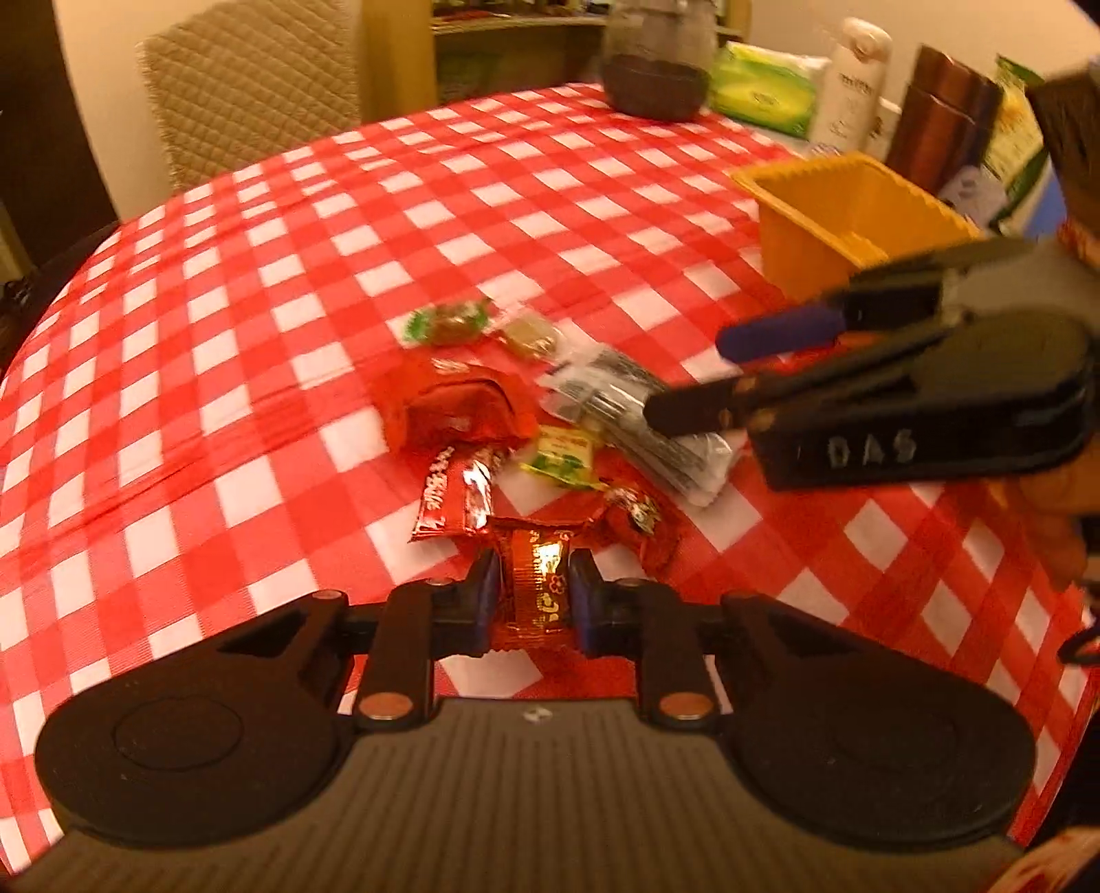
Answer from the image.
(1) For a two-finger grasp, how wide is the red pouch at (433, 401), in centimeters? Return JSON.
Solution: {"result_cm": 3.4}
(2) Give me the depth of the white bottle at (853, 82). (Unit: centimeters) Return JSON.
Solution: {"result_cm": 37.4}
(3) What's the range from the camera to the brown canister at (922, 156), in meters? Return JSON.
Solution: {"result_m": 0.363}
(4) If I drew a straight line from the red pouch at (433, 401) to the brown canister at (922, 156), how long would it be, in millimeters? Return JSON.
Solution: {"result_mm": 552}
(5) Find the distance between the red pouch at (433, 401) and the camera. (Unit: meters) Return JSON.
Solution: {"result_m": 0.195}
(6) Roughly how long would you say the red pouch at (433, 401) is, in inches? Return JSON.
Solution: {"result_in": 2.7}
